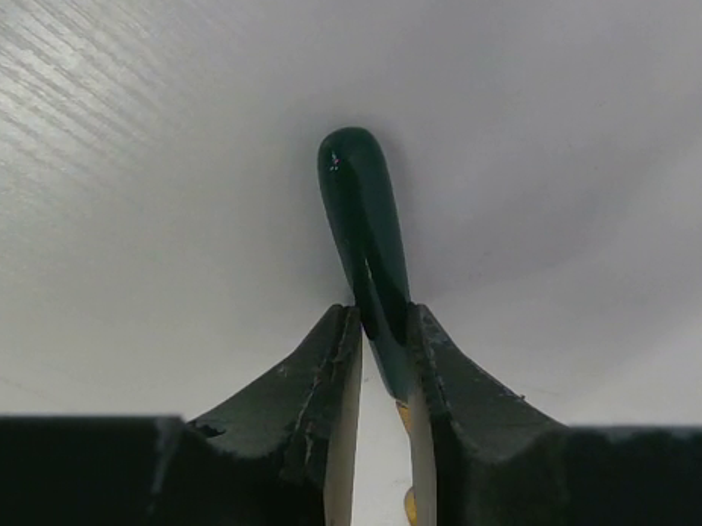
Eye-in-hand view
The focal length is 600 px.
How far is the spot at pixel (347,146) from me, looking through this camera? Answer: Measured from the camera, the spot at pixel (347,146) is 12.2 cm away.
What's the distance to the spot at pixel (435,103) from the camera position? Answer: The spot at pixel (435,103) is at a depth of 12.7 cm.
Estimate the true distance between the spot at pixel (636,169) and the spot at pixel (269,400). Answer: The segment joining the spot at pixel (636,169) and the spot at pixel (269,400) has a length of 11.1 cm.
